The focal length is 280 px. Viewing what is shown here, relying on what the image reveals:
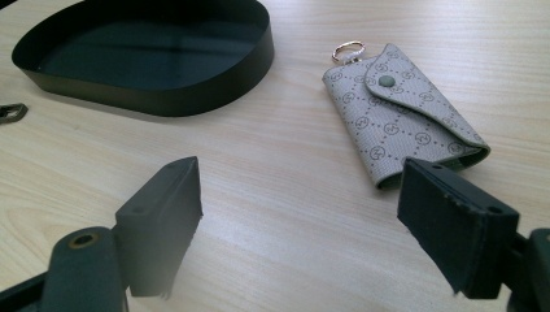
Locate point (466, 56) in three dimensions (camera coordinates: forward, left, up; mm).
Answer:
(228, -156, 81)

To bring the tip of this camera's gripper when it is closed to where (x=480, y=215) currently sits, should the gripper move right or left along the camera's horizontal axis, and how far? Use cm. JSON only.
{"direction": "right", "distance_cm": 3.6}

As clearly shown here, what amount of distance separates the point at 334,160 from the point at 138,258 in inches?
5.56

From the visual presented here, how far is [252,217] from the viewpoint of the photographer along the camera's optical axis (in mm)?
171

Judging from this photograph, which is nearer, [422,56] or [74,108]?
[422,56]

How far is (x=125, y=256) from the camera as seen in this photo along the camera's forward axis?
0.218 ft

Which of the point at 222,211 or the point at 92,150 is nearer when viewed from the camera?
the point at 222,211

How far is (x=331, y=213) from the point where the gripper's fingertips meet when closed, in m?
0.064

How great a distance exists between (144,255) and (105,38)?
369mm

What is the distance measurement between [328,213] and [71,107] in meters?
0.262

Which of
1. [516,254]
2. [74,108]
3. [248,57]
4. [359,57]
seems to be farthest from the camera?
[74,108]

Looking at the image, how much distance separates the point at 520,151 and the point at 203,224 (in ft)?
0.653

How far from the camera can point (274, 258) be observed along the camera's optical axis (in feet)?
0.506

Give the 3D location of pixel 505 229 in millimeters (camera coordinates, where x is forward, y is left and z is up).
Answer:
(61, -51, -16)

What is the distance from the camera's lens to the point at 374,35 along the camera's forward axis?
0.264 metres

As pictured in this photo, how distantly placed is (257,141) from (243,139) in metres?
0.011

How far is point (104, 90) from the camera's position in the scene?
24.1cm

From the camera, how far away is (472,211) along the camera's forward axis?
63 millimetres

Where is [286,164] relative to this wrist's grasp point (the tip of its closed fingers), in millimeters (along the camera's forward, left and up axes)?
(78, 1, 1)

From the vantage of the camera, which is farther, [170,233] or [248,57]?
[248,57]

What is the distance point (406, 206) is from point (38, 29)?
433mm

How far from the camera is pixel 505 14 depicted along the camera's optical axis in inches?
9.93

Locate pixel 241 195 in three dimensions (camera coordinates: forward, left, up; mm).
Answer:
(181, 21, -26)

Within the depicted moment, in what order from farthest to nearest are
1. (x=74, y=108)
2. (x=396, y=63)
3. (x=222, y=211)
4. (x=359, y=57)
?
(x=74, y=108) → (x=359, y=57) → (x=396, y=63) → (x=222, y=211)

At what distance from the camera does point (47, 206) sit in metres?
0.200

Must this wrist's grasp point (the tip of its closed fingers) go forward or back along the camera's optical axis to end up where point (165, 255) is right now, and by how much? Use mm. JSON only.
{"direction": "back", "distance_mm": 42}

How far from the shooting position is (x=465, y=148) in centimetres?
15.2
